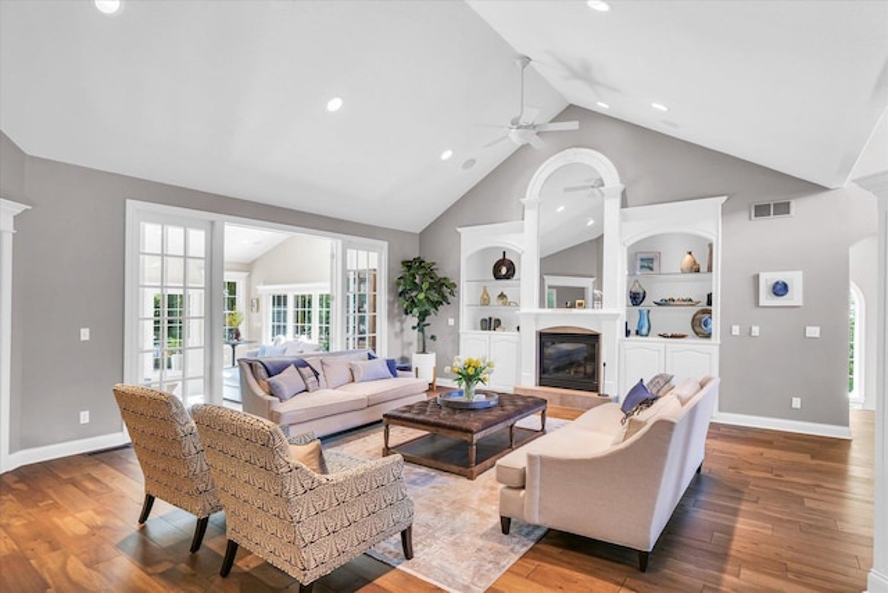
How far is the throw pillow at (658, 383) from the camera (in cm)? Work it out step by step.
Edges: (650, 392), (670, 373)
True span ~ 22.5 cm
Span in the image = sqrt((670 - 650)**2 + (392 - 373)**2) = 28 px
Focal length ~ 480 px
Depth = focal length * true span / span in the image = 480 * 22.5 / 28 = 385.7 cm
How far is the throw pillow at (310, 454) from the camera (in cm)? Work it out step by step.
Edges: (313, 439), (321, 474)
True span ~ 17.0 cm
Span in the image = sqrt((321 - 313)**2 + (474 - 439)**2) = 36 px
Depth = focal length * true span / span in the image = 480 * 17.0 / 36 = 226.7 cm
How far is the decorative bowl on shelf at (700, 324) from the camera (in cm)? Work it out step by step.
Edges: (701, 308), (701, 338)
True span ~ 37.4 cm
Span in the image = 338 - 308 = 30 px
Depth = focal length * true span / span in the image = 480 * 37.4 / 30 = 598.4 cm
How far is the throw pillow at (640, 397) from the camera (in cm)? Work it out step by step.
Edges: (623, 413), (648, 388)
True span ~ 28.4 cm
Span in the image = sqrt((648 - 623)**2 + (413 - 388)**2) = 35 px
Depth = focal length * true span / span in the image = 480 * 28.4 / 35 = 389.5 cm
